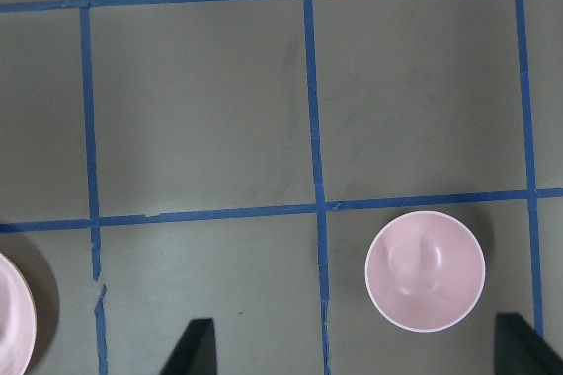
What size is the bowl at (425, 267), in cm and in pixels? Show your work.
True size ≈ 12.4 cm
Opposite edges: (365, 264), (484, 278)
Apparent size = sqrt((484 - 365)^2 + (278 - 264)^2) = 120 px
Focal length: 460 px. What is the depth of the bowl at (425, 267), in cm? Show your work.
Depth = focal length * true size / apparent size = 460 * 12.4 / 120 = 47.5 cm
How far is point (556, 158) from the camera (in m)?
0.51
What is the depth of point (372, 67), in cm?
50.6
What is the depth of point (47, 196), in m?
0.49
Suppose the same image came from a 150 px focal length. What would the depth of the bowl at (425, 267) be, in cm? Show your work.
Depth = focal length * true size / apparent size = 150 * 12.4 / 120 = 15.5 cm
